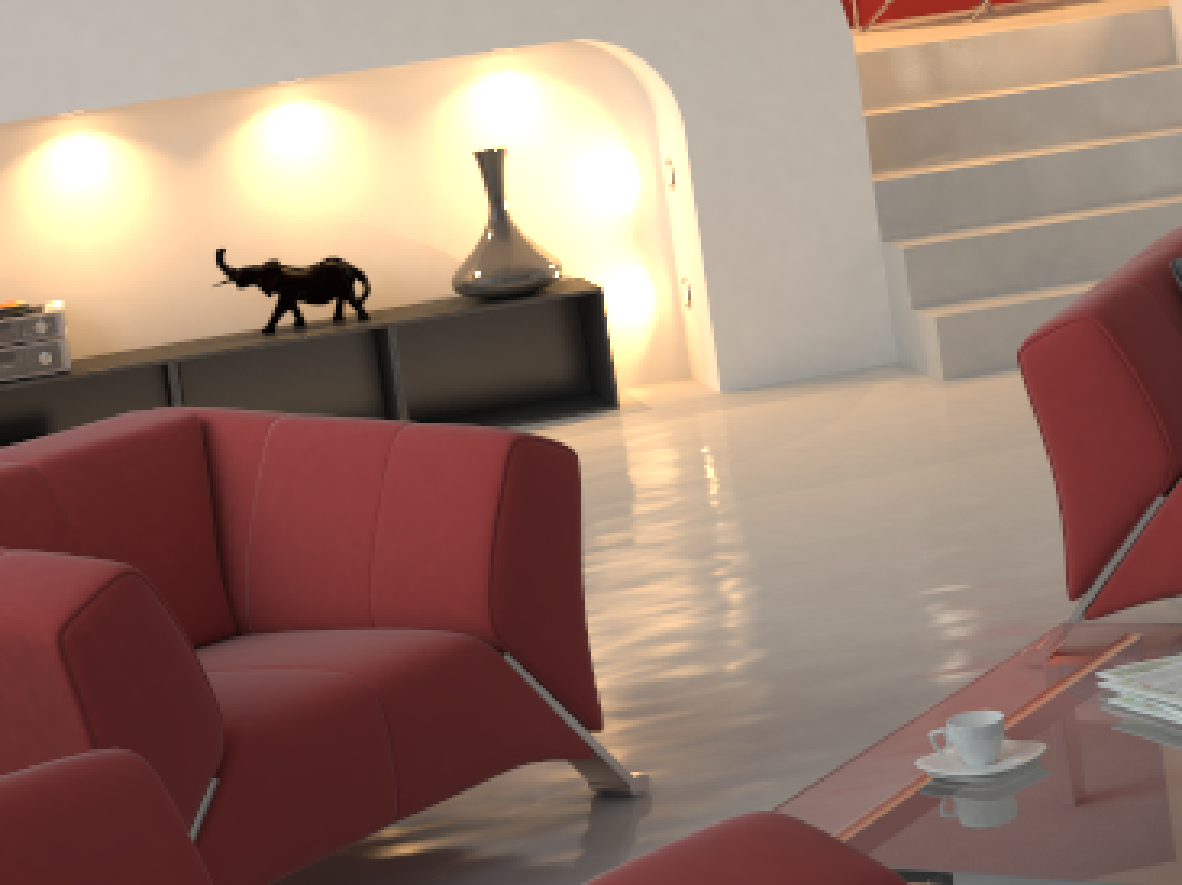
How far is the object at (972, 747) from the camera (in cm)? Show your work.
Opposite edges: (916, 762), (1045, 742)
True size ≈ 17.6 cm
Size in pixels = sqrt((1045 - 916)^2 + (762 - 742)^2) = 131 px
Focal length ≈ 2860 px
Distance from the camera = focal length * true size / size in pixels = 2860 * 17.6 / 131 = 384.2 cm
